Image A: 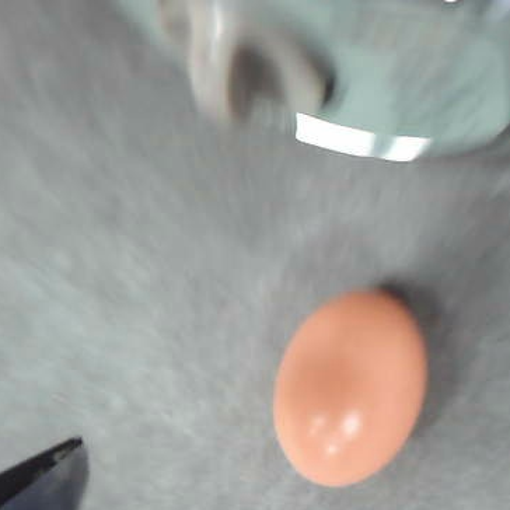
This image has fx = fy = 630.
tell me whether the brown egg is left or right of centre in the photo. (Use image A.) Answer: right
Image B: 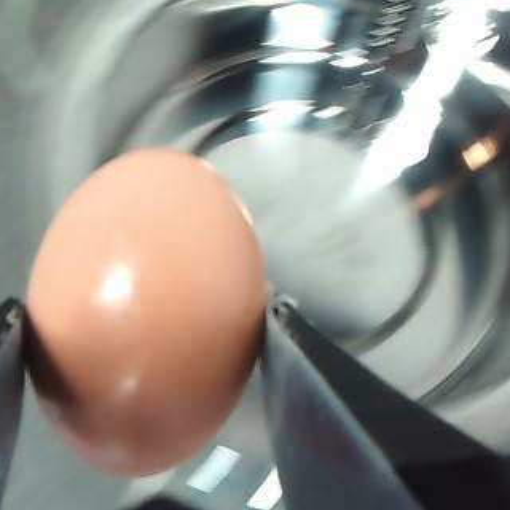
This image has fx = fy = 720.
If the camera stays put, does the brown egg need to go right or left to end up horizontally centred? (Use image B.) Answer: right
